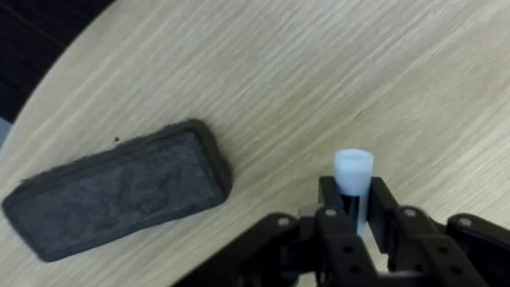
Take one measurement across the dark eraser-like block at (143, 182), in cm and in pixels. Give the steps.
Real size ≈ 12.7 cm
Opposite edges: (12, 227), (223, 155)
Size in the image = √((223 − 12)² + (227 − 155)²) = 223 px
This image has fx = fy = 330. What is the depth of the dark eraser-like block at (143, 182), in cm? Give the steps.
Depth = focal length × real size ÷ size in the image = 330 × 12.7 ÷ 223 = 18.8 cm
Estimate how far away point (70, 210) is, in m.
0.189
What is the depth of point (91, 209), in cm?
18.9
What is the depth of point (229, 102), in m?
0.199
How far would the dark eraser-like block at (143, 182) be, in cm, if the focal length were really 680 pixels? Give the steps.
Depth = focal length × real size ÷ size in the image = 680 × 12.7 ÷ 223 = 38.7 cm
